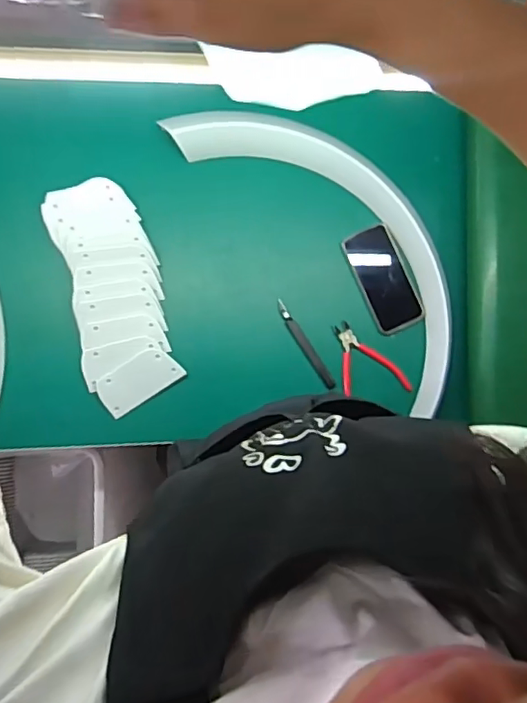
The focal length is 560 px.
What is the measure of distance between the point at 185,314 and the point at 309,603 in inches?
26.10

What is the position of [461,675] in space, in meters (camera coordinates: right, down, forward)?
(0.030, 0.049, 0.082)

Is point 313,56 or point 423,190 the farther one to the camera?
point 423,190

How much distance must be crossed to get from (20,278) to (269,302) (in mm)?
365

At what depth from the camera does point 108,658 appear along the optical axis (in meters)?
0.253

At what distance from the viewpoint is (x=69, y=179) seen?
823mm

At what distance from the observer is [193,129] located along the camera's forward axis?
2.657 ft

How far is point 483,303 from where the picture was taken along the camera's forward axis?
31.97 inches

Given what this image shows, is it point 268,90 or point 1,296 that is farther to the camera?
point 1,296

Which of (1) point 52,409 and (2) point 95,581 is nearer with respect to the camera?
(2) point 95,581

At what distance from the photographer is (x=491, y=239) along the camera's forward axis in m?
0.799

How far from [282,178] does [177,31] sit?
1.855 ft

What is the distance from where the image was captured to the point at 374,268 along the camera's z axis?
0.855 meters

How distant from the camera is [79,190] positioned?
2.699 ft

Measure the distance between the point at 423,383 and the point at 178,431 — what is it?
39.4cm

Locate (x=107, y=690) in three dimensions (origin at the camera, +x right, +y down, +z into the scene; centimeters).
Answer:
(-6.4, 14.1, 23.8)

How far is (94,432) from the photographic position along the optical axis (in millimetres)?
881

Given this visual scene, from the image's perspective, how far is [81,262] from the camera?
0.818 meters

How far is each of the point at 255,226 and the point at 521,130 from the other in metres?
0.585

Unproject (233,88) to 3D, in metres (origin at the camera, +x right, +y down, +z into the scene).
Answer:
(-0.017, -0.148, 0.314)

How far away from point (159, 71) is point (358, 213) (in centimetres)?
58.2
